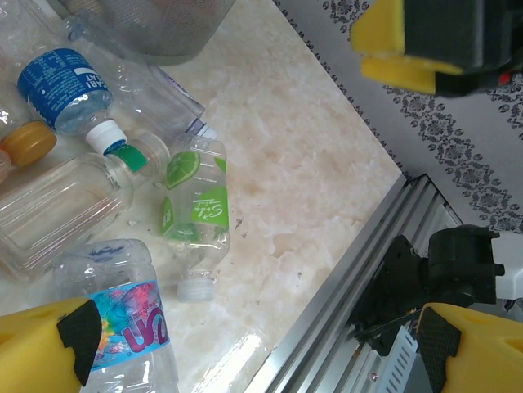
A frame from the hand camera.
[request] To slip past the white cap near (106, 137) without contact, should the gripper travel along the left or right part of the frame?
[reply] right
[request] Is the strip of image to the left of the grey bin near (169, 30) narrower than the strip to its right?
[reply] yes
